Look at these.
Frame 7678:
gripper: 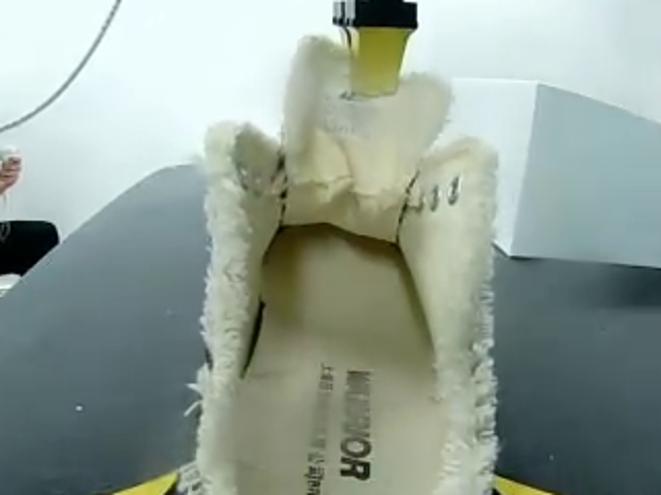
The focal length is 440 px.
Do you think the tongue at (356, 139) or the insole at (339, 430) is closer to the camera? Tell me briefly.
The insole sits closer.

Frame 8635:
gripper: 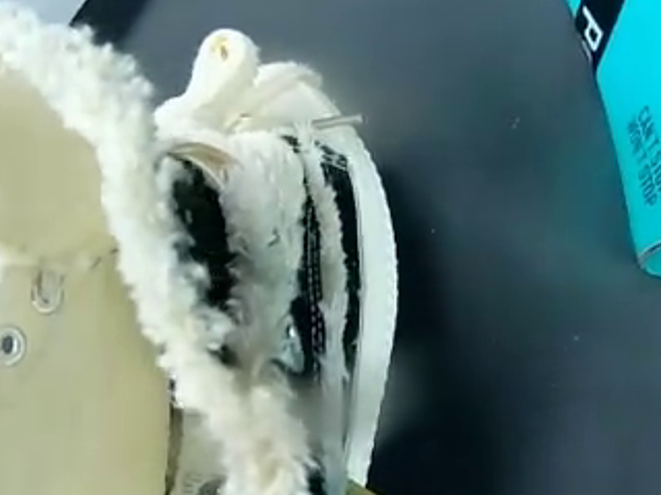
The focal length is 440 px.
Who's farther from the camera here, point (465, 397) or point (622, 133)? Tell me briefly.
Point (622, 133) lies farther out.

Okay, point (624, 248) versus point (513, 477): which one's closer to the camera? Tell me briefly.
Point (513, 477) is closer.

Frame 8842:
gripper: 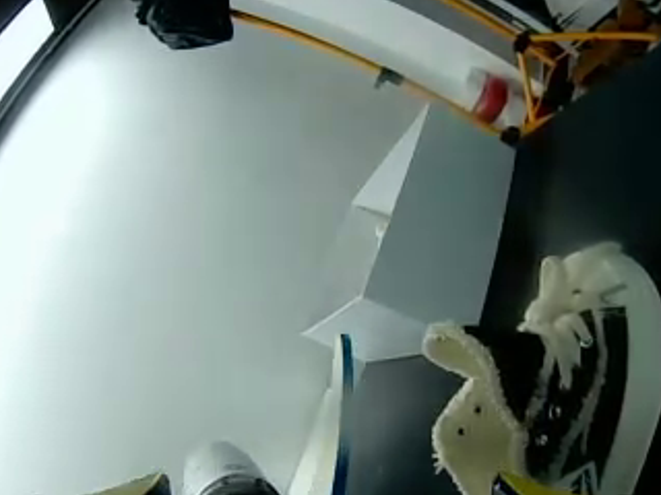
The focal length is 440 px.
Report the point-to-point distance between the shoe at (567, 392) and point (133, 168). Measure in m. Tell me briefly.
Estimated: 1.84 m.

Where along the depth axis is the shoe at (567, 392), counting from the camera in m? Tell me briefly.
The camera is 0.19 m from the shoe at (567, 392).

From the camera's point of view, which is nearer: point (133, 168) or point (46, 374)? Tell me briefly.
It's point (46, 374).

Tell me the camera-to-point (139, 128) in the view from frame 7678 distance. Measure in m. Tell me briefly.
I'd estimate 1.43 m.

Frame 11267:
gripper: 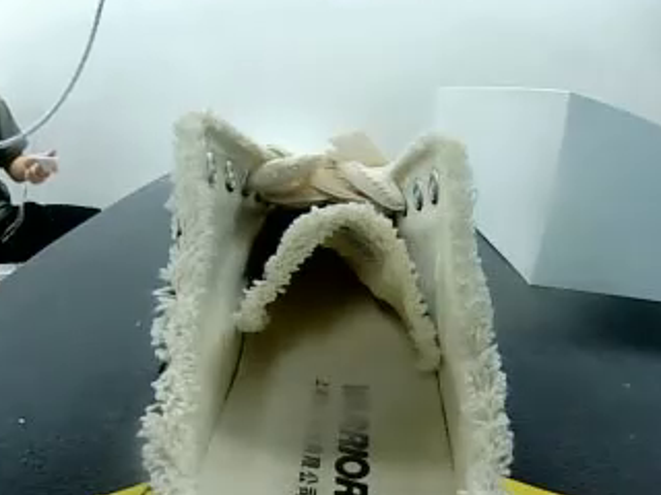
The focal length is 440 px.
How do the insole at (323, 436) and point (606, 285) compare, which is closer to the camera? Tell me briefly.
It looks like the insole at (323, 436) is nearer.

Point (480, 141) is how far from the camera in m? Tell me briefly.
Somewhere near 0.41 m.

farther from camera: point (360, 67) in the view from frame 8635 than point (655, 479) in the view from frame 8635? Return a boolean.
true

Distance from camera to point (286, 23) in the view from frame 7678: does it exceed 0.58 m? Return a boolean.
true

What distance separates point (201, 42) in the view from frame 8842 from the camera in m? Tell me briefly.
Close to 1.34 m.

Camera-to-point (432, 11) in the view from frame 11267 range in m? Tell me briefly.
Around 1.31 m.

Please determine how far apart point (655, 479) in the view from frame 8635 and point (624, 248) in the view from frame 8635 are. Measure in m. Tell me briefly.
Straight line: 0.11 m.

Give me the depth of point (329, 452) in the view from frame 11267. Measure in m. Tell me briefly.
Approximately 0.10 m.

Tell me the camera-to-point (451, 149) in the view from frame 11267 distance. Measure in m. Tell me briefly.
Roughly 0.11 m.

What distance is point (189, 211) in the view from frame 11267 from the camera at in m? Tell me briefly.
Around 0.10 m.

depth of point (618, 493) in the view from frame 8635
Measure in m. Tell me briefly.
0.13 m, roughly.

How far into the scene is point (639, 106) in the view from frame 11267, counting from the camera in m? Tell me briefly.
Somewhere near 1.31 m.

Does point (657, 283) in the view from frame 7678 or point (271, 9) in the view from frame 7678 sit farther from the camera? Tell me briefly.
Point (271, 9) in the view from frame 7678 is further.

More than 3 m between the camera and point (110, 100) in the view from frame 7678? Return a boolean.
false

